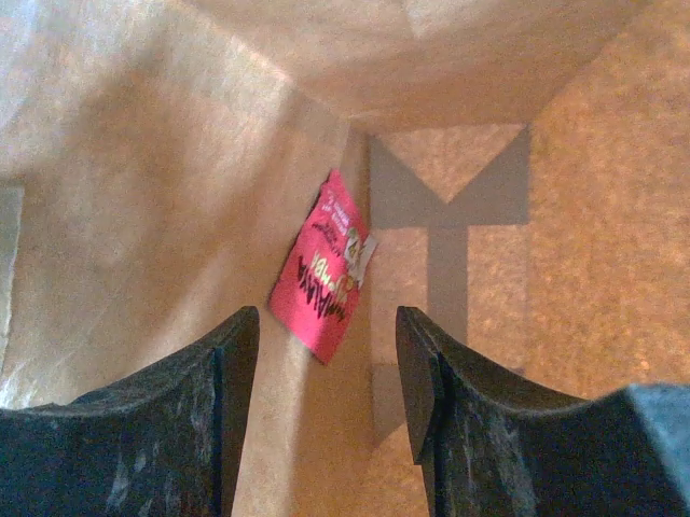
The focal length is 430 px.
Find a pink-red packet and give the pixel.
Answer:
[322, 269]

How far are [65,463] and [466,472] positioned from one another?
5.8 centimetres

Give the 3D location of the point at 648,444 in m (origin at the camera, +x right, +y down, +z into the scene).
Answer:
(0.024, 0.015, 0.033)

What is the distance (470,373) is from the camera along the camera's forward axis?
0.279 ft

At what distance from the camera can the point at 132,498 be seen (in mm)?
63

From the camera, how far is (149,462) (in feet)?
0.207

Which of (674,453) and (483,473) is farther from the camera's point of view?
(483,473)

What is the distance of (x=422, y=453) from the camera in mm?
105

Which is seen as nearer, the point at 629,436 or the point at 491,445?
the point at 629,436

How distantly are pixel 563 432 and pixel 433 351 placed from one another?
0.178 ft

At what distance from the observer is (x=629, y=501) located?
36mm

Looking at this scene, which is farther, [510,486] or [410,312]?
[410,312]

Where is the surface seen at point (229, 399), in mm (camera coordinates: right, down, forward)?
(-30, 35, 106)

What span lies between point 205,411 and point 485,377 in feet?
0.190

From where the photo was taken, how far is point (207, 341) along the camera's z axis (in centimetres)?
10.7

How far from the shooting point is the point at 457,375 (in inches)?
3.31

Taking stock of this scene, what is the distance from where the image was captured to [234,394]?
11.1cm

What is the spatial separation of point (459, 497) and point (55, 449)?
2.53 inches
